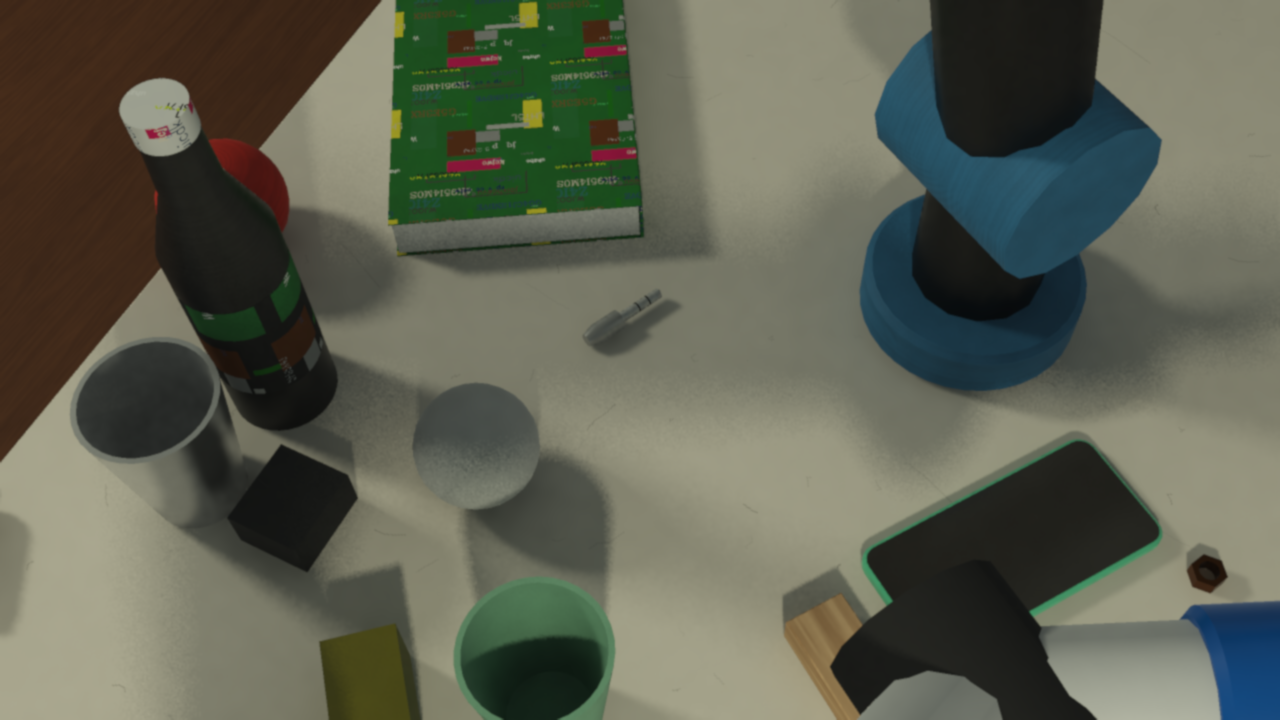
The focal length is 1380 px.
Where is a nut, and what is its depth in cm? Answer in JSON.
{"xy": [1211, 566], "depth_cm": 70.8}
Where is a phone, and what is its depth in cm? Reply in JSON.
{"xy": [1027, 531], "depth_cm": 71.8}
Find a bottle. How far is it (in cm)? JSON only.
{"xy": [229, 267], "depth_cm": 65.6}
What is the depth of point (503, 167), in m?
0.835
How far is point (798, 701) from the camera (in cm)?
68.1
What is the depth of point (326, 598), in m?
0.718
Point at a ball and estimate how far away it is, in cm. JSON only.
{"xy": [476, 446], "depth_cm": 69.4}
